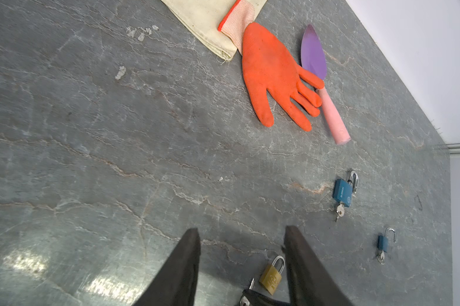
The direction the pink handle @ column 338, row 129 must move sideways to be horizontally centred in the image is left.
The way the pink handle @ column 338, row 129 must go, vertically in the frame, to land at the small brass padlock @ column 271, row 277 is down.
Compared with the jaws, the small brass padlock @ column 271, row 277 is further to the right in the image.
